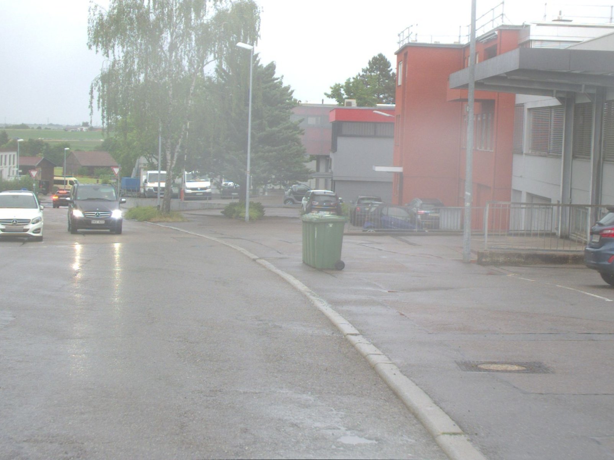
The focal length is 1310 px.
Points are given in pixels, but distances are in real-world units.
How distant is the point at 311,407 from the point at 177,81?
56215 millimetres

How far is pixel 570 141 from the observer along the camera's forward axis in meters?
47.9

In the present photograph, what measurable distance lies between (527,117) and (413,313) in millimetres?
41870

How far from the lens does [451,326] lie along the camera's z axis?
49.8 ft

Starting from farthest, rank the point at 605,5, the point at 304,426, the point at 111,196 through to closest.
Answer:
the point at 605,5 → the point at 111,196 → the point at 304,426

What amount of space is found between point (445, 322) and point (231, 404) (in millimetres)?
6037

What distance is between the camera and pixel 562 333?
14.7 metres

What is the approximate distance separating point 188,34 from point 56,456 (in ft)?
195

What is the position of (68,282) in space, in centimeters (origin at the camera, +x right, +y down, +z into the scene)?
(-407, 89, 2242)

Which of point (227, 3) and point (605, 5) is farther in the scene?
point (227, 3)

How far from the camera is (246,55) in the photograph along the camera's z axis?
210 ft

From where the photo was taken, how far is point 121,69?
64586mm

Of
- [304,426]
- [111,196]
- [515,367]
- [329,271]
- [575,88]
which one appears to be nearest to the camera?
[304,426]

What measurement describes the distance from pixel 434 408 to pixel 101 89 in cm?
5878

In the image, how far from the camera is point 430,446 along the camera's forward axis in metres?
8.20

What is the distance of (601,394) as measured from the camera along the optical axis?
1018cm

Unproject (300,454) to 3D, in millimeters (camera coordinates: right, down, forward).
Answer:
(-38, 1365, 8062)

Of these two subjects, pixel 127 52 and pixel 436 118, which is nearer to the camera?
pixel 127 52

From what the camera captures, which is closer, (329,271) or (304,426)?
(304,426)

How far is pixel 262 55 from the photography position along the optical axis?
211 feet

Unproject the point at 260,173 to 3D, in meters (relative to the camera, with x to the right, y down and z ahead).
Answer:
(-2.22, -2.70, 62.42)

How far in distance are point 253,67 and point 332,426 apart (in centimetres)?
5625

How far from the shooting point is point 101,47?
65.0 m
